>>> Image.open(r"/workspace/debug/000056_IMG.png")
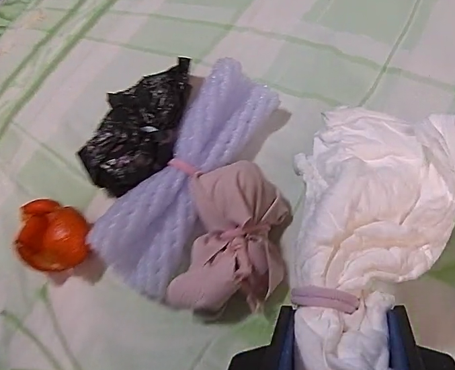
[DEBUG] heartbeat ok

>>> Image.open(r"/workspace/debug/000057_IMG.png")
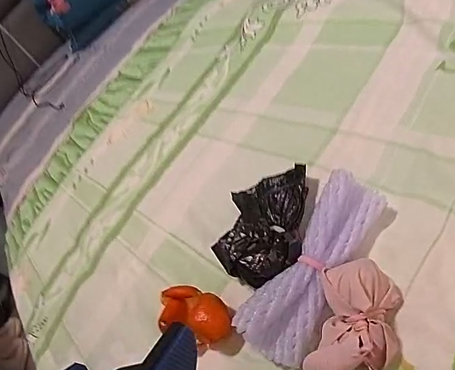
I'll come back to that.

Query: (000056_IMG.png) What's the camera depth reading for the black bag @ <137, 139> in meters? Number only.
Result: 0.269
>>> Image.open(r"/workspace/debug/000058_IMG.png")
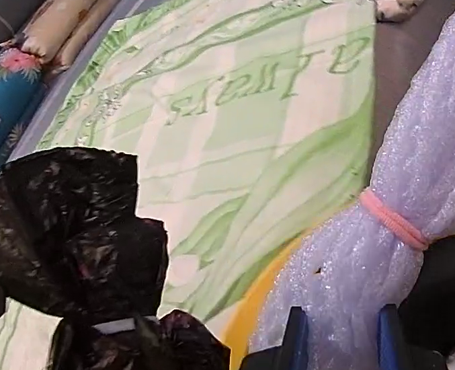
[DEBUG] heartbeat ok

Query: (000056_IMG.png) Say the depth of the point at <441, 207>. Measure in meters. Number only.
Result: 0.118
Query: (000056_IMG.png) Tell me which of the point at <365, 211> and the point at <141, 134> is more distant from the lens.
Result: point at <141, 134>
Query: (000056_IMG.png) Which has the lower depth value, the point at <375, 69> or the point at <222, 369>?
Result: point at <222, 369>
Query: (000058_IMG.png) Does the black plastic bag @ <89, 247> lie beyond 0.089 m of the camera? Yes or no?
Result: yes
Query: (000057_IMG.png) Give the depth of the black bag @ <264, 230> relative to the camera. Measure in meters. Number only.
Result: 0.327
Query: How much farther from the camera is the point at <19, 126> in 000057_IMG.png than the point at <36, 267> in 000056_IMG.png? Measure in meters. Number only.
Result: 1.108
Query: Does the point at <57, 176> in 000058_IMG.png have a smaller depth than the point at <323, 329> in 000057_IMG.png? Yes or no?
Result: yes
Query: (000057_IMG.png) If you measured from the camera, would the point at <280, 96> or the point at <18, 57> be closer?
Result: point at <280, 96>
